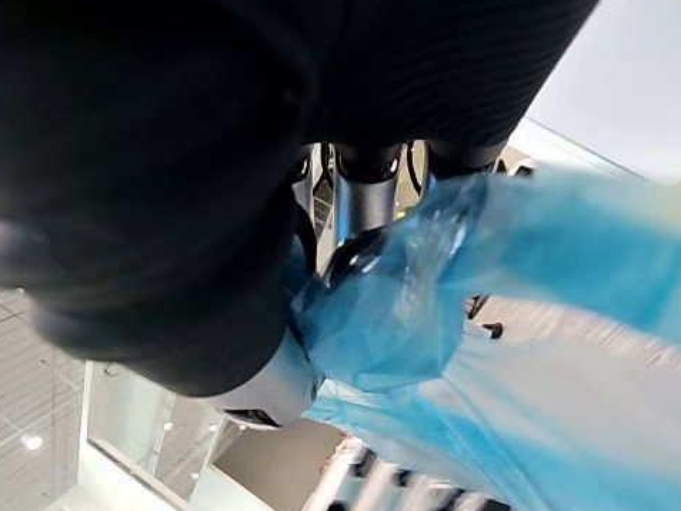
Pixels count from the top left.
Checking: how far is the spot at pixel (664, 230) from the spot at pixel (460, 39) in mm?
The distance is about 101 mm.
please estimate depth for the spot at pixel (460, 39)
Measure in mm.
That's 60 mm.
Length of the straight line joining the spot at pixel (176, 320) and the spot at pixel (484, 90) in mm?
Straight line: 59 mm.
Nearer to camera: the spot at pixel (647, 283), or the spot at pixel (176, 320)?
The spot at pixel (176, 320) is nearer the lens.
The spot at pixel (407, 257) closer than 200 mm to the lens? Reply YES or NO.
YES
